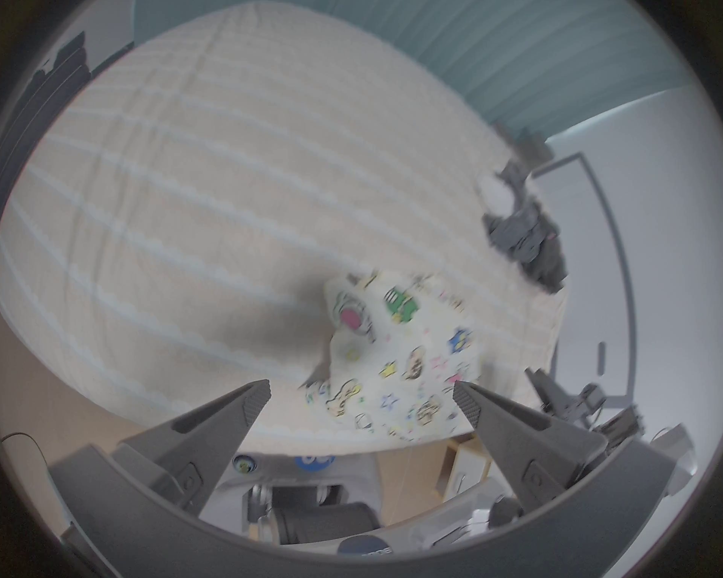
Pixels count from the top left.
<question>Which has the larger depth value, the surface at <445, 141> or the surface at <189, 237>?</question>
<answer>surface at <445, 141></answer>
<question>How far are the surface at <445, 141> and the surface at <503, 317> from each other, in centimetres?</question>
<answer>54</answer>
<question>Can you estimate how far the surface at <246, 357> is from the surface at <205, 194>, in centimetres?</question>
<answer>20</answer>
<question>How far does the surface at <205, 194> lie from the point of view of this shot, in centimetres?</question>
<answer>18</answer>
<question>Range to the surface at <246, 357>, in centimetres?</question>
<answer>18</answer>
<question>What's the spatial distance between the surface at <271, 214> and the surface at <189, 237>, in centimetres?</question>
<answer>10</answer>
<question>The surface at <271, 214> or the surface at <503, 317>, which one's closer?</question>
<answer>surface at <271, 214></answer>
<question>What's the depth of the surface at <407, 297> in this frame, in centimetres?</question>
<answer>25</answer>
